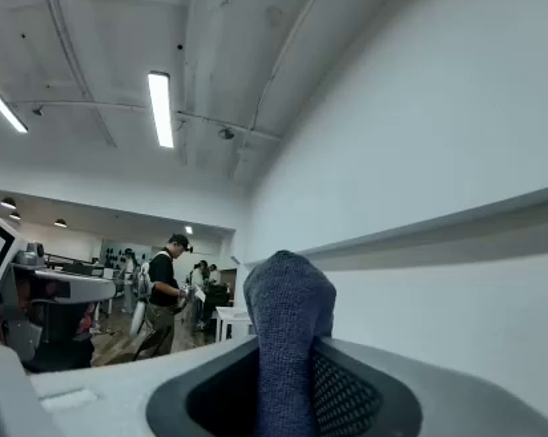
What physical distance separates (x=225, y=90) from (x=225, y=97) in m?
0.09

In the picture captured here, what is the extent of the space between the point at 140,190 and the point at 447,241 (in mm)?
4071

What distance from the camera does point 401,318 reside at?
755mm

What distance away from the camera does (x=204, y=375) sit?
0.06m

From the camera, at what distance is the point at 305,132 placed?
1859 mm

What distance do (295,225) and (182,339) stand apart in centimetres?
326.2

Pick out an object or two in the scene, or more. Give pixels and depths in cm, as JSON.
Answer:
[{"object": "cloth", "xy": [283, 303], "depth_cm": 9.2}]

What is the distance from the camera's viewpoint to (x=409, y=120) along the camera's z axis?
0.74 m

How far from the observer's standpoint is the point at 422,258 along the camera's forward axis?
2.393 feet

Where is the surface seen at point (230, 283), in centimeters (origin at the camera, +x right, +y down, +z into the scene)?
(-92.4, 135.5, 405.1)

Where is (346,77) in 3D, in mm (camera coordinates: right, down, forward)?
(517, -1069, 1304)

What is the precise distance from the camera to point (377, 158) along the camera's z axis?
0.91 meters

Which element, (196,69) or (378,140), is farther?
(196,69)

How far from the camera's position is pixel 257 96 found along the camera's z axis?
212.6 centimetres

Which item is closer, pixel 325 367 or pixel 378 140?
pixel 325 367

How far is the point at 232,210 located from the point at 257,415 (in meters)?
3.68

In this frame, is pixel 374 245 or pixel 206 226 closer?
pixel 374 245

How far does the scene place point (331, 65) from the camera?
156.7 cm
